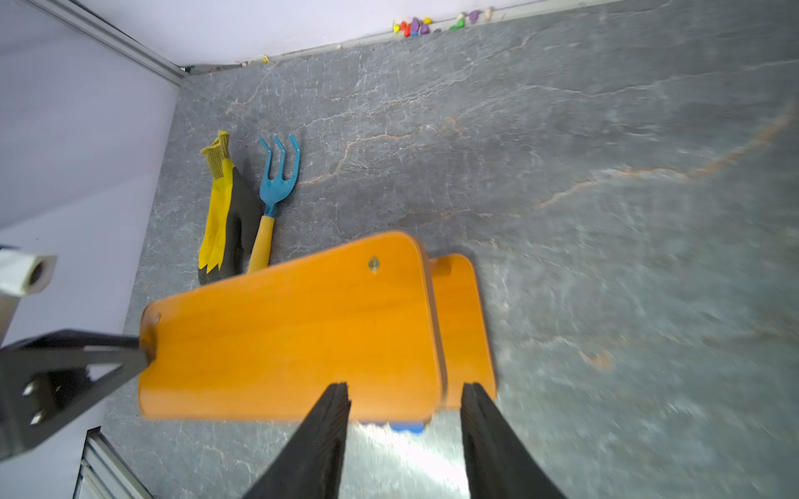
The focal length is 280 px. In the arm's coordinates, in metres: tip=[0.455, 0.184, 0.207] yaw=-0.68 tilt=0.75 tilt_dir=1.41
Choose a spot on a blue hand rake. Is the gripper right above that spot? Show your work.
Blue hand rake: pixel (276, 181)
Where the gripper would land: (448, 366)
Error right in the picture ≈ -0.297 m
Error up in the picture ≈ 0.187 m
Picture right, in the arm's axes = (cos(yaw), sin(yaw)) = (cos(-0.68), sin(-0.68)) = (0.778, -0.629)
Picture up, in the arm's axes = (-sin(yaw), cos(yaw)) = (0.629, 0.778)
Move = error right · picture right + error up · picture up = -0.297 · (0.778, -0.629) + 0.187 · (0.629, 0.778) = (-0.113, 0.332) m
Goal = tip + move = (0.455, 0.184) + (-0.113, 0.332) = (0.342, 0.516) m
Distance to move = √((-0.113)² + 0.332²) = 0.351 m
Lined up (within 0.02 m)? 0.351 ≥ 0.02, so no
